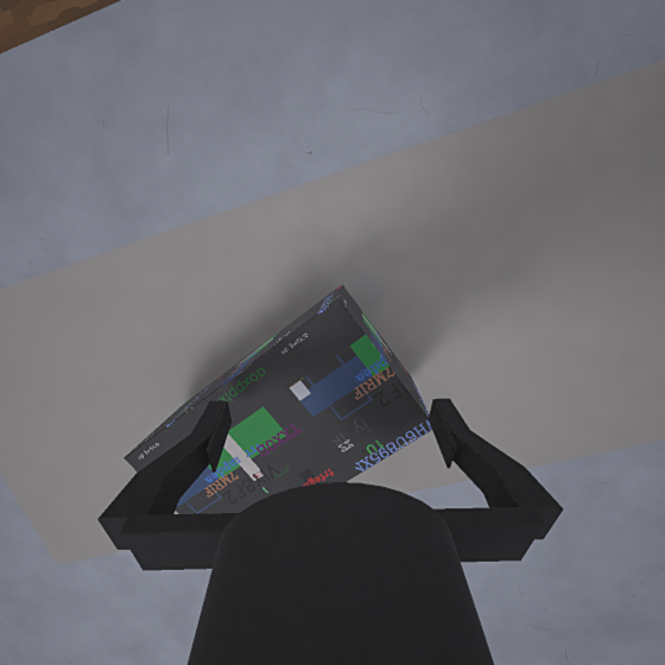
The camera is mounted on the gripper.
Prompt: Where along the depth axis is the box at [299, 411], counting from the camera, in inches?
Response: 6.6

Prompt: Give the depth of the spot at pixel [75, 419] relative to the camera. Give it in inches.
Response: 10.3

Prompt: How much distance separates the camera from the spot at pixel [363, 26], in inches?
Response: 7.3

Prompt: Does the spot at pixel [69, 330] sit beyond the 6 inches mark from the camera? True or false?
Response: True

Prompt: How far back from the lens is the spot at pixel [77, 192], in inches?
Response: 8.6

Prompt: how far away is the spot at pixel [201, 292] from the camera in this shot
Give it in inches.
Response: 9.0

